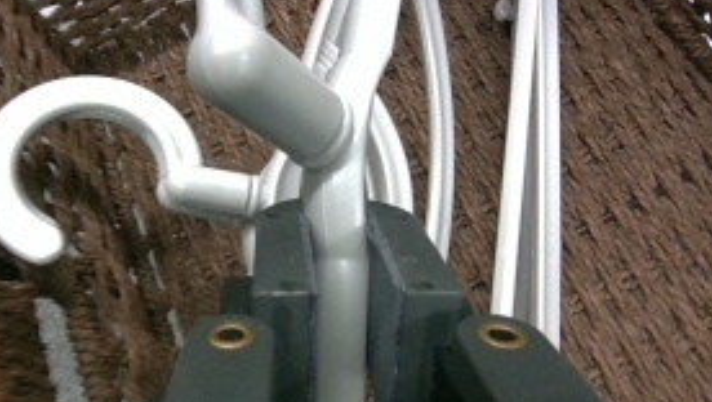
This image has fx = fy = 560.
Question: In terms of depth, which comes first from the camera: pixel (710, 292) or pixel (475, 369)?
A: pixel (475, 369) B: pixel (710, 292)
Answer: A: pixel (475, 369)

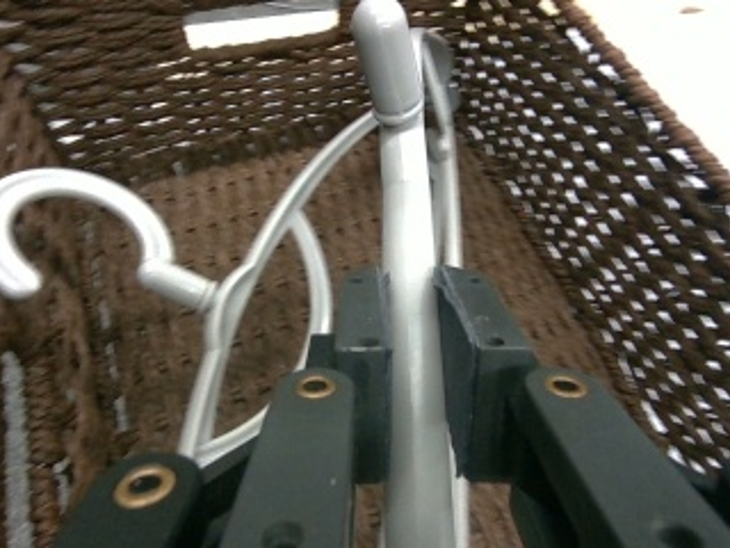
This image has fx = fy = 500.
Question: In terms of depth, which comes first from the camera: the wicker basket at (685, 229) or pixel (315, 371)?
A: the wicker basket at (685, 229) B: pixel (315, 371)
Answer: B: pixel (315, 371)

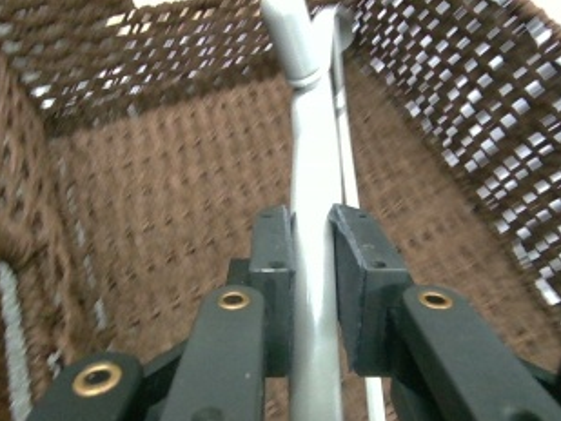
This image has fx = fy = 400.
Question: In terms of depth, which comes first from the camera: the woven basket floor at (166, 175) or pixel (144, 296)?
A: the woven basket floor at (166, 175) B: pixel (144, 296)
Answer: B: pixel (144, 296)

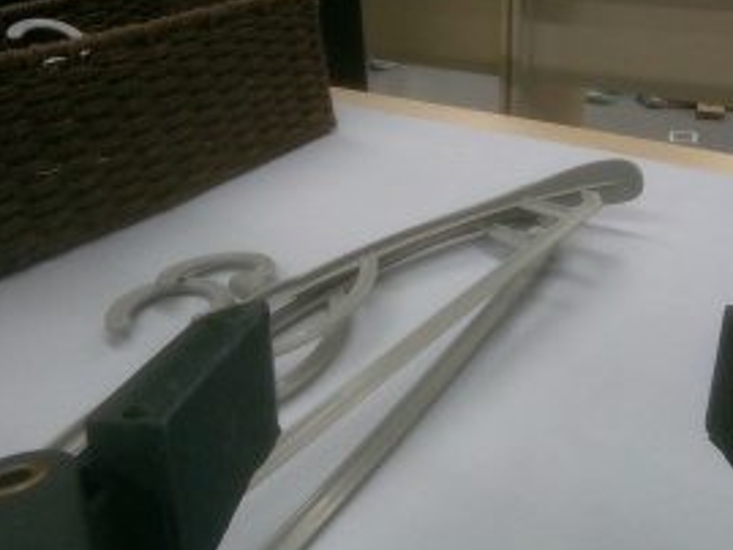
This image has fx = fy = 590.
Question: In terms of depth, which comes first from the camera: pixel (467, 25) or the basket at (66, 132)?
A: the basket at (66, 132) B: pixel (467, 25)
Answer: A: the basket at (66, 132)

